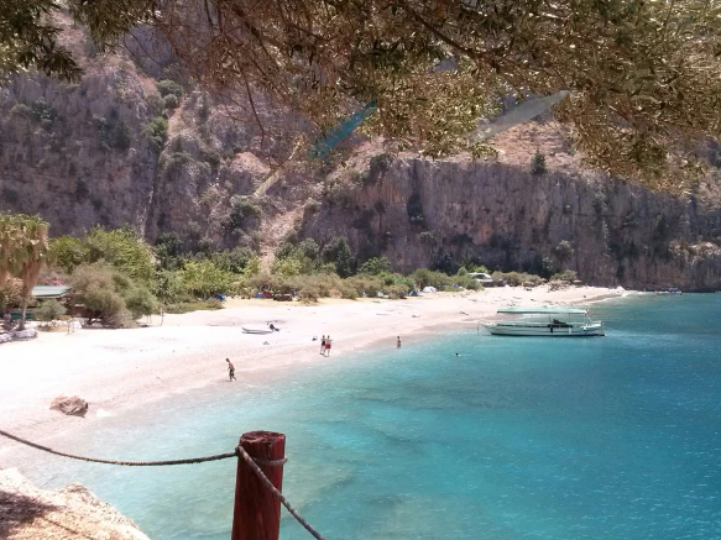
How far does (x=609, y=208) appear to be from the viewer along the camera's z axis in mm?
81227

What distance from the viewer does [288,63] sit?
5.43m

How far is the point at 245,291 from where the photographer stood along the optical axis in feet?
169

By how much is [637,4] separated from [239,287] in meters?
48.9

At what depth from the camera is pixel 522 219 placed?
78.8 metres

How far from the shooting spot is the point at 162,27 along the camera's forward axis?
502cm

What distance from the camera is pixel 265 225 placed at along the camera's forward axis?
235 ft

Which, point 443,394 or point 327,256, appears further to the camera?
point 327,256

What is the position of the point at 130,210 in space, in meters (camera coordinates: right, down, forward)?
(-23.64, -6.09, 64.88)

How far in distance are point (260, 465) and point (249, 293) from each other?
49.3m

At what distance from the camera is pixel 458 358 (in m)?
31.1

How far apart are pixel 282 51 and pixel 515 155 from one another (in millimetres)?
75930

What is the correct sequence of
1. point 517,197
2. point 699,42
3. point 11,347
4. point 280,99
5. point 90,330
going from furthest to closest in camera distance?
point 517,197 → point 90,330 → point 11,347 → point 280,99 → point 699,42

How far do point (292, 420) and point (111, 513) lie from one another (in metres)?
12.5

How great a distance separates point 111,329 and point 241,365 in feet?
25.2

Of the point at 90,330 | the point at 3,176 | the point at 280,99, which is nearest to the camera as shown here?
the point at 280,99

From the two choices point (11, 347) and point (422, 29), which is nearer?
point (422, 29)

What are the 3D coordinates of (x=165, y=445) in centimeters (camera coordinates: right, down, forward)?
(-433, 388, 1415)

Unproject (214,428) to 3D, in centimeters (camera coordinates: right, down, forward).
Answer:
(-366, 396, 1608)

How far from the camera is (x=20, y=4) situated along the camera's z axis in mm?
5205

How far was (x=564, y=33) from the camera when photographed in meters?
3.78

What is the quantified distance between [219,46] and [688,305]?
72.9 meters
